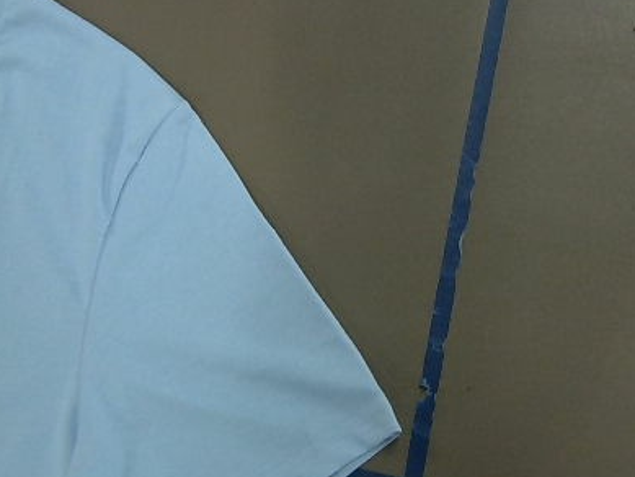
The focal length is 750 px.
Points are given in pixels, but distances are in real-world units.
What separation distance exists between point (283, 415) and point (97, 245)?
0.151 meters

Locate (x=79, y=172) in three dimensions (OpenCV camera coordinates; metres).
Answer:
(-0.145, -0.041, 0.468)

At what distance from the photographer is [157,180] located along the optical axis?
456 mm

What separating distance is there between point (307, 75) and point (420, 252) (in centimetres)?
12.4

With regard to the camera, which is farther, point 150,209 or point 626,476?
point 150,209

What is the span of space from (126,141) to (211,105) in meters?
0.057

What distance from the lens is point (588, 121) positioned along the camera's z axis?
403 mm

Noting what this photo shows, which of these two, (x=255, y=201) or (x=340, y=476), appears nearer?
(x=340, y=476)

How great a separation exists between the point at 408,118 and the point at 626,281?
0.484 ft

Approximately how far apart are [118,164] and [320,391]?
18.3 cm

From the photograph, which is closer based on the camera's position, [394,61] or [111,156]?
[394,61]

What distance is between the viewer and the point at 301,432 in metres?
0.418

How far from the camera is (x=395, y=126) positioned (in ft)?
1.402

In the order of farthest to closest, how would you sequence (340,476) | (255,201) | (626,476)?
(255,201) > (340,476) > (626,476)

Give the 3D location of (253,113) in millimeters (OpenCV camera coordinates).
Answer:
(-38, -74, 448)

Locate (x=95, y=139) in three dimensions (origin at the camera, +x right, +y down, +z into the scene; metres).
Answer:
(-0.135, -0.061, 0.468)

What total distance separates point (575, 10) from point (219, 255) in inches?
9.66

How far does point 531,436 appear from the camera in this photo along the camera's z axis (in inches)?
15.41

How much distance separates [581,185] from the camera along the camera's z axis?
0.400 m

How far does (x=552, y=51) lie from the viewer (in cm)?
41.2

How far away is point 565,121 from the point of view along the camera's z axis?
40.6 centimetres

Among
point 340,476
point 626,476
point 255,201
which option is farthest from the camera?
point 255,201

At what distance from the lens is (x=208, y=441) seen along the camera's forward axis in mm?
430
